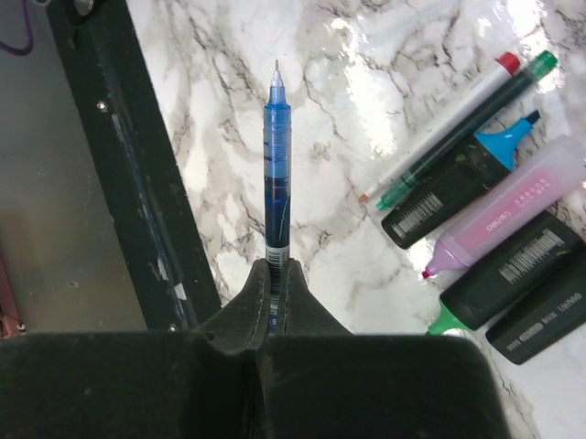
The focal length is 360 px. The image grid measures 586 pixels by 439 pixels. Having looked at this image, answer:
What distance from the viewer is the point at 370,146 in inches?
9.06

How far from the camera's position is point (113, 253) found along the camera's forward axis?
40.3 centimetres

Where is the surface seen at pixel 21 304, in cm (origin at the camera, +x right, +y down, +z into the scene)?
(-43.2, 13.1, 56.0)

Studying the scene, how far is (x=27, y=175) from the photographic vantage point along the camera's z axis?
1.573 feet

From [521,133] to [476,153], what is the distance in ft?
0.072

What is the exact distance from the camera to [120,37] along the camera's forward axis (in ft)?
1.106

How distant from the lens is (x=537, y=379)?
202 mm

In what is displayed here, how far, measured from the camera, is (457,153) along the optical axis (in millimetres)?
192

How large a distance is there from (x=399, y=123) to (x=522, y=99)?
6.4 centimetres

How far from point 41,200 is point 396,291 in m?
0.472

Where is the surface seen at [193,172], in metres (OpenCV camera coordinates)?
(-0.090, -0.043, 0.318)

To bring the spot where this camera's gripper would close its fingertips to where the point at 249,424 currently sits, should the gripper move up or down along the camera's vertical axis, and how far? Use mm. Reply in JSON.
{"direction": "down", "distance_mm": 20}

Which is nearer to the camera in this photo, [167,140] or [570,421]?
[570,421]

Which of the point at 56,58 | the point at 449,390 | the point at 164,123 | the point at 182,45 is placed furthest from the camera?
the point at 56,58

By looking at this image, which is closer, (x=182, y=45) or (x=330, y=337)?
(x=330, y=337)

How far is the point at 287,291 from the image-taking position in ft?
0.353

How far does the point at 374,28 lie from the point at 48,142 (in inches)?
16.30

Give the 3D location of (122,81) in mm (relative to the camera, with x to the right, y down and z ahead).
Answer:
(-168, -136, 346)

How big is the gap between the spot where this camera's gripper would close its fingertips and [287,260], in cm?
1.0

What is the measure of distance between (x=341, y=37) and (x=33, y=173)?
0.451m

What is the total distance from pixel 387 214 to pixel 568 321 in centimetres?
10.9

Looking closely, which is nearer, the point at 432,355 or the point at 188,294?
the point at 432,355

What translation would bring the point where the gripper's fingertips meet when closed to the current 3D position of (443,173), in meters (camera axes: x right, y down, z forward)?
(0.087, -0.046, 0.048)

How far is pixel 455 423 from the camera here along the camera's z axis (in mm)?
29

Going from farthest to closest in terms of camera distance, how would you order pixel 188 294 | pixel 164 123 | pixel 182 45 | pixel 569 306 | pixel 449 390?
pixel 188 294 > pixel 164 123 > pixel 182 45 > pixel 569 306 > pixel 449 390

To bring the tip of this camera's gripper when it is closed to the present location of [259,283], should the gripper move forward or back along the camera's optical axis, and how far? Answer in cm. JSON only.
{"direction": "back", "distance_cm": 3.4}

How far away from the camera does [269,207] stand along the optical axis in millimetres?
130
